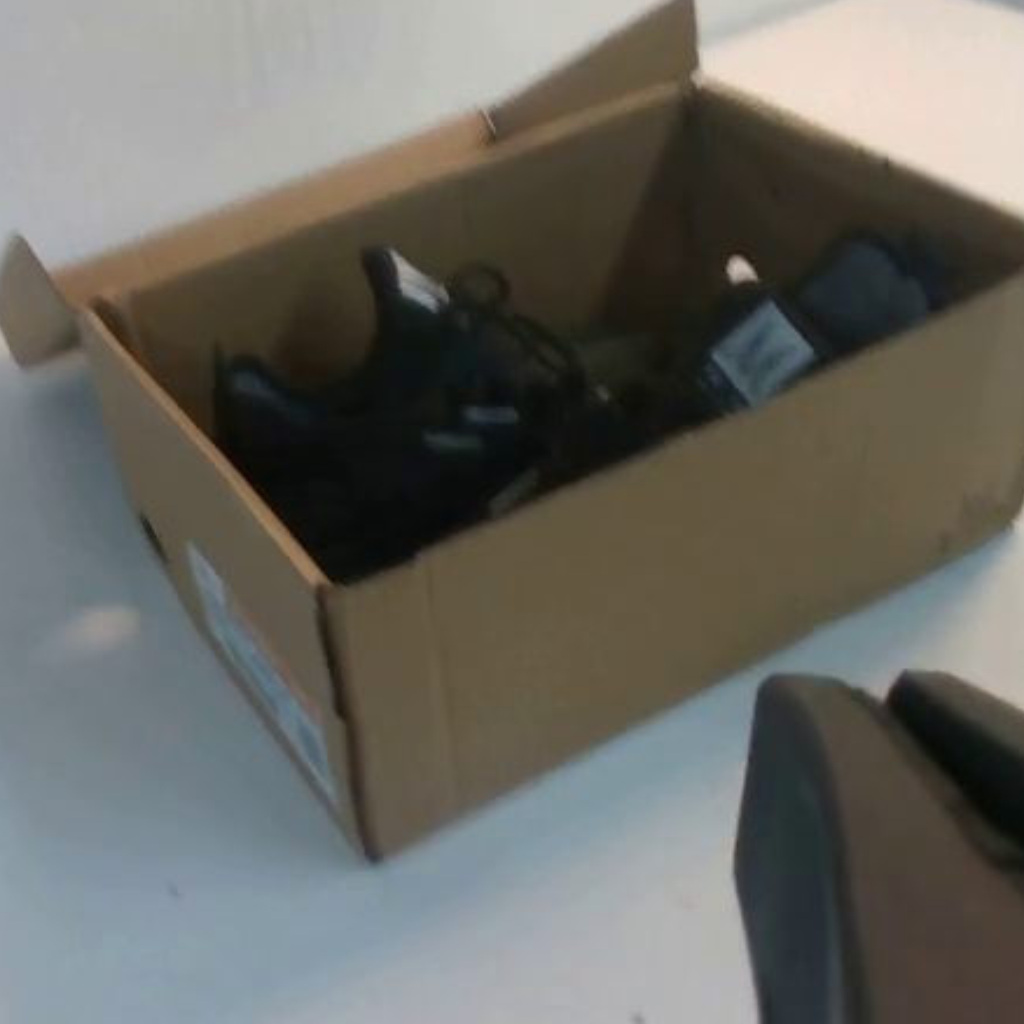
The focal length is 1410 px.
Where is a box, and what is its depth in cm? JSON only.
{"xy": [702, 536], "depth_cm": 48.7}
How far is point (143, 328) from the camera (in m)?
0.582
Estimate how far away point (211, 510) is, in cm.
50.1
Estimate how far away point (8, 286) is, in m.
0.666
